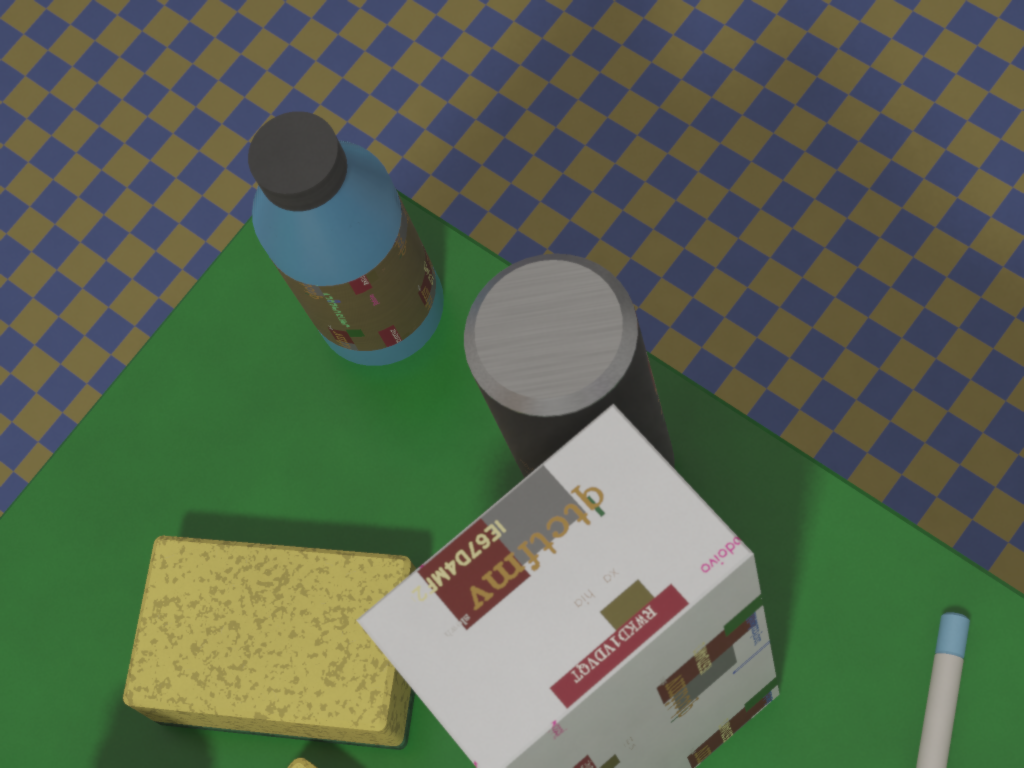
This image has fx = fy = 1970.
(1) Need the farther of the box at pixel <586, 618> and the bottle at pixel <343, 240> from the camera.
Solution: bottle
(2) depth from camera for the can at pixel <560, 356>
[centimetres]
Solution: 58.7
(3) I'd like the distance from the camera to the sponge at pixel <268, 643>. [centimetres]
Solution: 67.3
